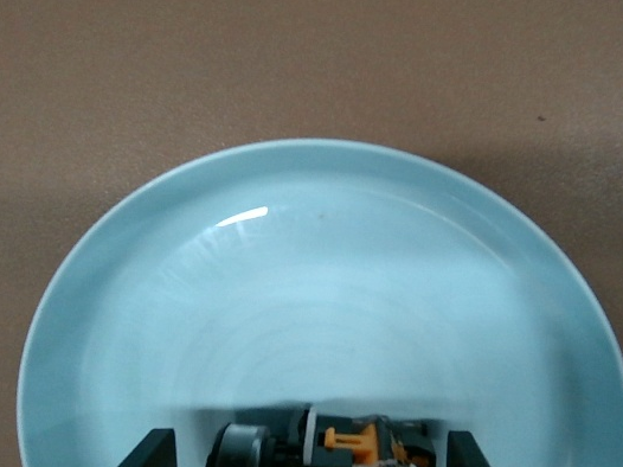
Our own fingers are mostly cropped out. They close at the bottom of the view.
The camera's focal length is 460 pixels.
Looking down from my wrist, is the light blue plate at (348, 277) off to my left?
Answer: no
